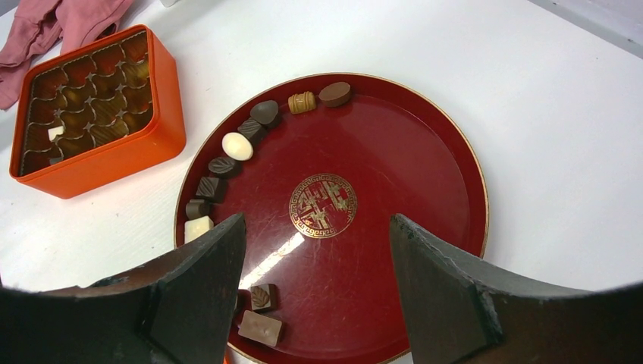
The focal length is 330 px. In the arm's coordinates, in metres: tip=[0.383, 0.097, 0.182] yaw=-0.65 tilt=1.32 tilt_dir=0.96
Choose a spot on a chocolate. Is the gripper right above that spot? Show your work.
Chocolate: pixel (224, 166)
Going straight down, the gripper lands at: (348, 277)
Offset right in the image ≈ -0.133 m
Offset up in the image ≈ 0.122 m
Image right, in the arm's axes = (cos(yaw), sin(yaw)) = (cos(-0.65), sin(-0.65)) = (0.796, -0.605)
Image up, in the arm's axes = (-sin(yaw), cos(yaw)) = (0.605, 0.796)
Move = offset right × image right + offset up × image up = -0.133 × (0.796, -0.605) + 0.122 × (0.605, 0.796) = (-0.032, 0.178) m
New position = tip + move = (0.383, 0.097) + (-0.032, 0.178) = (0.351, 0.275) m
Length of the move = √((-0.032)² + 0.178²) = 0.181 m
Lined up (within 0.02 m)? 0.181 ≥ 0.02, so no
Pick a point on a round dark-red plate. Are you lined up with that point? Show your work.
Round dark-red plate: pixel (369, 159)
Going straight down, the gripper lands at: (348, 277)
Offset right in the image ≈ 0.026 m
Offset up in the image ≈ 0.120 m
Image right, in the arm's axes = (cos(yaw), sin(yaw)) = (cos(-0.65), sin(-0.65)) = (0.796, -0.605)
Image up, in the arm's axes = (-sin(yaw), cos(yaw)) = (0.605, 0.796)
Move = offset right × image right + offset up × image up = 0.026 × (0.796, -0.605) + 0.120 × (0.605, 0.796) = (0.093, 0.080) m
New position = tip + move = (0.383, 0.097) + (0.093, 0.080) = (0.476, 0.177) m
Length of the move = √(0.093² + 0.080²) = 0.123 m
Lined up (within 0.02 m)? 0.123 ≥ 0.02, so no
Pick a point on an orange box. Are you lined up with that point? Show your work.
Orange box: pixel (101, 95)
Going straight down, the gripper lands at: (348, 277)
Offset right in the image ≈ -0.313 m
Offset up in the image ≈ 0.235 m
Image right, in the arm's axes = (cos(yaw), sin(yaw)) = (cos(-0.65), sin(-0.65)) = (0.796, -0.605)
Image up, in the arm's axes = (-sin(yaw), cos(yaw)) = (0.605, 0.796)
Move = offset right × image right + offset up × image up = -0.313 × (0.796, -0.605) + 0.235 × (0.605, 0.796) = (-0.107, 0.376) m
New position = tip + move = (0.383, 0.097) + (-0.107, 0.376) = (0.276, 0.473) m
Length of the move = √((-0.107)² + 0.376²) = 0.391 m
Lined up (within 0.02 m)? 0.391 ≥ 0.02, so no
